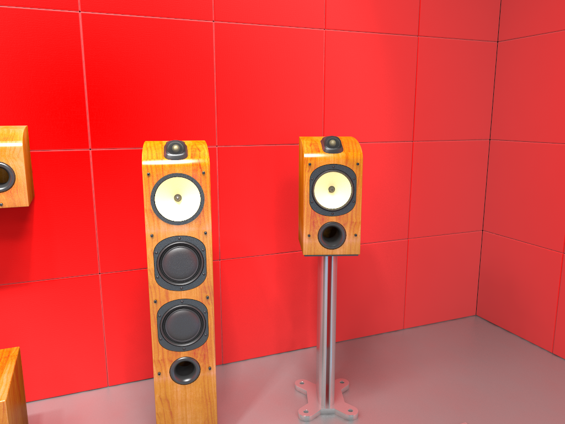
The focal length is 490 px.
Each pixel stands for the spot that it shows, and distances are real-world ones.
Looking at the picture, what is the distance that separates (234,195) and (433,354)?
1.23 m

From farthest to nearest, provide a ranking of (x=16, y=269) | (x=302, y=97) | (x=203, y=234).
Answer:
(x=302, y=97) > (x=16, y=269) > (x=203, y=234)

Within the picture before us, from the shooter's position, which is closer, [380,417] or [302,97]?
[380,417]

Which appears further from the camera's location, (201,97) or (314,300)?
(314,300)

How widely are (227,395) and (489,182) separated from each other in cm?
175

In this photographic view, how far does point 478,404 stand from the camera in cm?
194

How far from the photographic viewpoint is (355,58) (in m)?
2.24

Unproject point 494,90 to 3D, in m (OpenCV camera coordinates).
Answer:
(1.12, -0.64, 2.59)

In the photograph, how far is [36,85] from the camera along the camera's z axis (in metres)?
1.77

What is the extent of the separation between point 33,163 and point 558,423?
218 cm

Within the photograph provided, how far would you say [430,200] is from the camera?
2542 millimetres

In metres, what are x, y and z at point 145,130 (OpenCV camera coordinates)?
(-0.54, -0.32, 1.94)

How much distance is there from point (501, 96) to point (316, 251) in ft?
4.88

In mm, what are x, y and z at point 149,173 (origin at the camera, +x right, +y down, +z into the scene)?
(-401, -118, 1479)

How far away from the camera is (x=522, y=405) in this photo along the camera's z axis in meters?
1.94

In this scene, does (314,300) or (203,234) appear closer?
(203,234)

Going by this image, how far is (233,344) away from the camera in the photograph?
2260 mm

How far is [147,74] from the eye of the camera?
6.27 feet

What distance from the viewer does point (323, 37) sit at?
216 cm

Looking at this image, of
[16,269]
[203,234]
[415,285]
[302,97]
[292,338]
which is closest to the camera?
[203,234]

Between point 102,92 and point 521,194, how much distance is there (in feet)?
6.60

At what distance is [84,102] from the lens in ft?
6.05

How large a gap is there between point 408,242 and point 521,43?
3.66 feet
